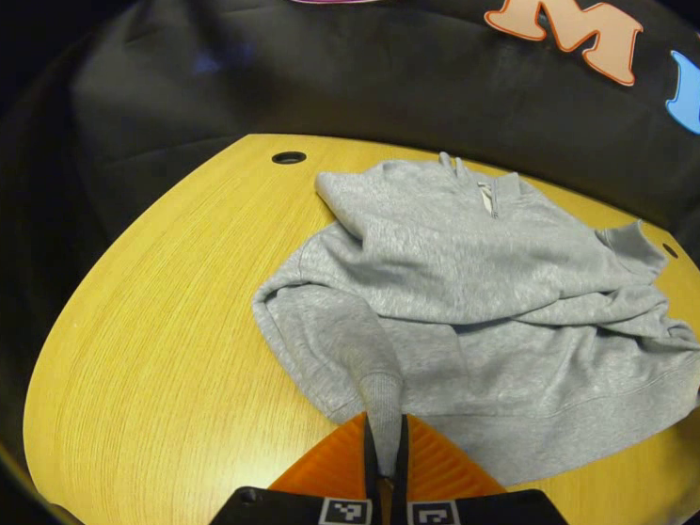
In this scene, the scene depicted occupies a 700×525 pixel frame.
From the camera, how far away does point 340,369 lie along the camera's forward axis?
16.7 centimetres

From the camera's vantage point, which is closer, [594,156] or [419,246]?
[419,246]

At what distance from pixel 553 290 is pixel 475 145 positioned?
0.390m

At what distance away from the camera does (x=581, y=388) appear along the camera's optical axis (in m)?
0.149

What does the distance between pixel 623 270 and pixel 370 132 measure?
1.566ft

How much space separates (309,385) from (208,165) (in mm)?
426

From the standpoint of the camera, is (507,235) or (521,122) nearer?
(507,235)

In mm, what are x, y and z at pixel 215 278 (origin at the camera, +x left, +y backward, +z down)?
(118, -245, 13)

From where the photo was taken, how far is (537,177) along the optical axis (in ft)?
1.622

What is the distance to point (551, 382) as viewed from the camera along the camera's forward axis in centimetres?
15.6

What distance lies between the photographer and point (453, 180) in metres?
0.384

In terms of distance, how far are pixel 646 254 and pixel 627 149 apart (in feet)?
1.195

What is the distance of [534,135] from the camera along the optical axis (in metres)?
0.436

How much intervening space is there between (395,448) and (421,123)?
541mm

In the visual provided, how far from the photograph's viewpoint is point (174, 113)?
45.3 cm

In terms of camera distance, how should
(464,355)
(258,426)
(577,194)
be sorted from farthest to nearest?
(577,194) → (464,355) → (258,426)

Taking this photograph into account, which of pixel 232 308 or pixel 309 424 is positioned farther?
pixel 232 308

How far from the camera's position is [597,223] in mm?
398

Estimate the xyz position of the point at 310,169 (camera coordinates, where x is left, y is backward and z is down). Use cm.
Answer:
(6.0, -41.5, -15.2)

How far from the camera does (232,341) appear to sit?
0.200 meters

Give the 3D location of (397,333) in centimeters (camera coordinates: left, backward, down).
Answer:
(-3.1, -19.3, 5.4)

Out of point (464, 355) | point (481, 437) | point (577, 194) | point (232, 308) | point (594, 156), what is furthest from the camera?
point (577, 194)

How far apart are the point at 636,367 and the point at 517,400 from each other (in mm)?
138
